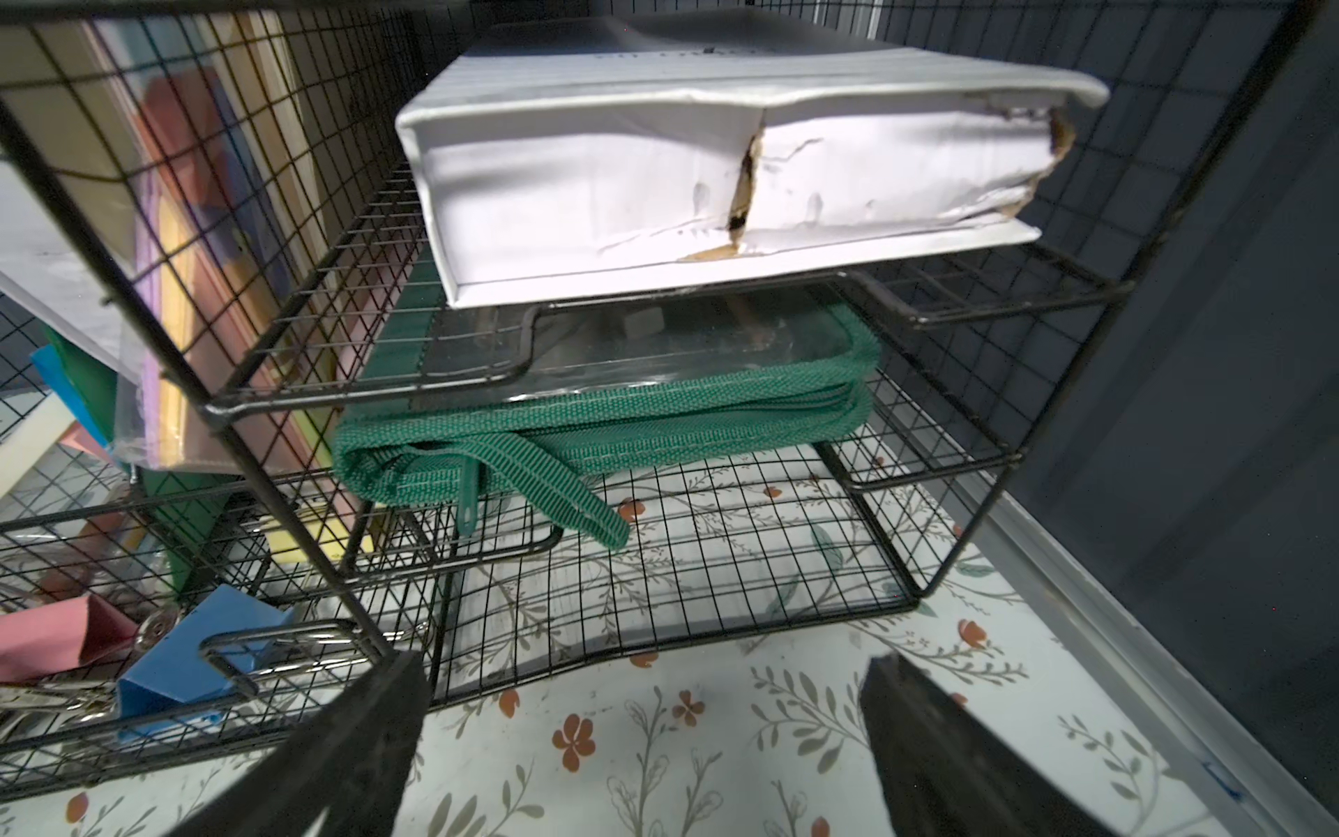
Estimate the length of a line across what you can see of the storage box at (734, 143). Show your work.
Physical size ~ 16.6 cm
Opposite edges: (413, 173), (1059, 113)
Size in the image = sqrt((1059 - 413)**2 + (173 - 113)**2) = 649 px
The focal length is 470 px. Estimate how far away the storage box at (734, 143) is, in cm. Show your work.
Distance from the camera = focal length * physical size / size in the image = 470 * 16.6 / 649 = 12.0 cm
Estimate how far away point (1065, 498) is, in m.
0.283
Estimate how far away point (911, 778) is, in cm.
8.2
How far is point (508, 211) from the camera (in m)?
0.113
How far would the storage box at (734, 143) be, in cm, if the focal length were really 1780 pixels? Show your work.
Distance from the camera = focal length * physical size / size in the image = 1780 * 16.6 / 649 = 45.5 cm
